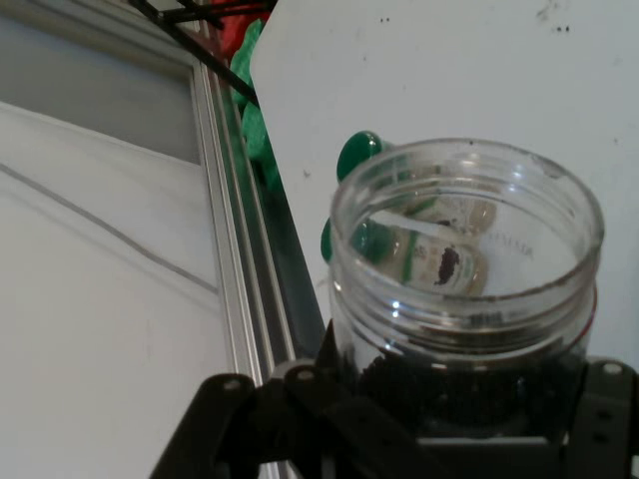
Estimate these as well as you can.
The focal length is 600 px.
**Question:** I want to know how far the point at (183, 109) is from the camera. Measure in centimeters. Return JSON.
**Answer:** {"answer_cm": 107.4}

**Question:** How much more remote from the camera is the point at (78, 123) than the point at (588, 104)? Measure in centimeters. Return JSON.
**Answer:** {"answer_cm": 54.9}

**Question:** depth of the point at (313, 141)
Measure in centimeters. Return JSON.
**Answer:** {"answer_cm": 61.9}

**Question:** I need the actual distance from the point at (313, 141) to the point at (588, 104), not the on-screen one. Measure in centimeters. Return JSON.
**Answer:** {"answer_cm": 31.8}

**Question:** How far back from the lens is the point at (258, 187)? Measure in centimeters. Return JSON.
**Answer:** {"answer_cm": 87.5}

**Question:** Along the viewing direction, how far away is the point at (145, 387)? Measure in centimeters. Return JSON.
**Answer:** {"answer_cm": 63.8}

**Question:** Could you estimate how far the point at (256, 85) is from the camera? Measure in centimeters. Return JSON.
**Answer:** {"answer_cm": 79.1}

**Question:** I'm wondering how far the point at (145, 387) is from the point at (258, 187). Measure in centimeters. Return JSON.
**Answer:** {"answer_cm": 34.5}

